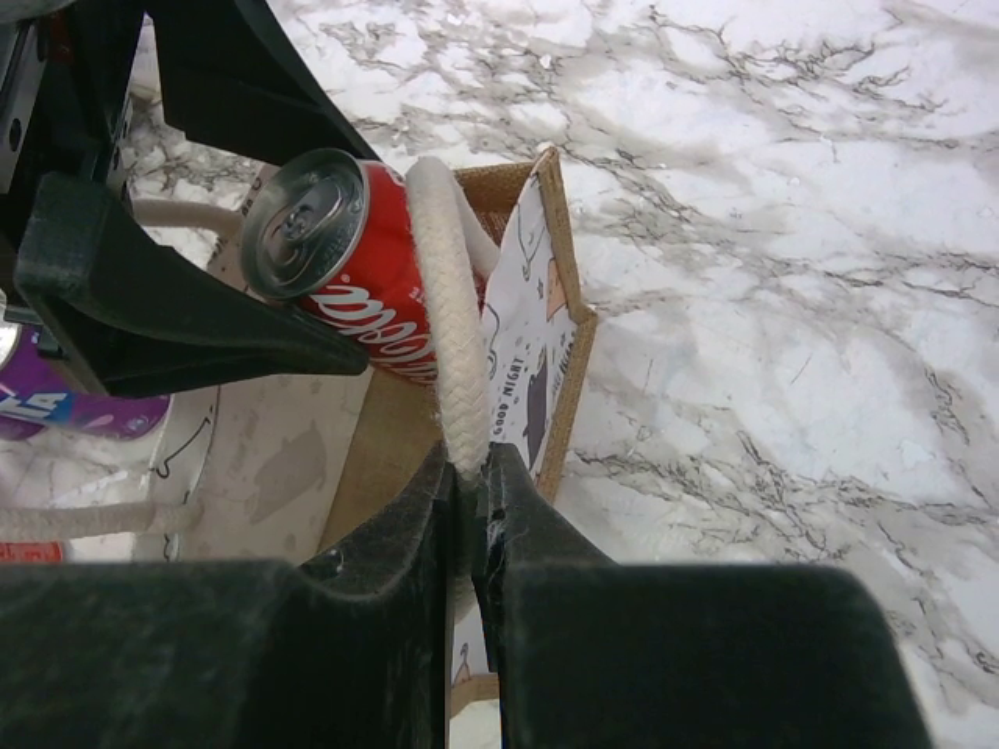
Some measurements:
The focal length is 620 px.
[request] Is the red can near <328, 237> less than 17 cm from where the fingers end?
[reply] yes
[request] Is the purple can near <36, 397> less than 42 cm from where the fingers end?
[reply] yes
